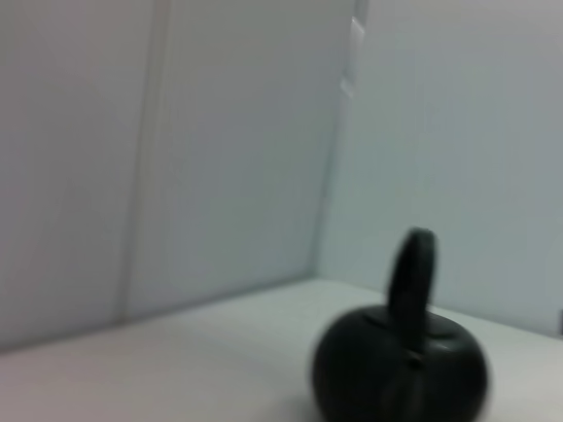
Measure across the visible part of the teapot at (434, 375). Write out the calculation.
True size: about 10.7 cm
Endpoints: (356, 309), (479, 412)
Size in the image = sqrt((479 - 356)^2 + (412 - 309)^2) = 160 px
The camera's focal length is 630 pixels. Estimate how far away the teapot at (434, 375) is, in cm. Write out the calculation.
Depth = focal length * true size / size in the image = 630 * 10.7 / 160 = 42.1 cm
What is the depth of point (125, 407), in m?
0.434
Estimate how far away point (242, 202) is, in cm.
78.6
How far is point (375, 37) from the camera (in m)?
0.892
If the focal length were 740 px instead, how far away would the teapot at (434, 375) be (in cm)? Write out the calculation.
Depth = focal length * true size / size in the image = 740 * 10.7 / 160 = 49.5 cm
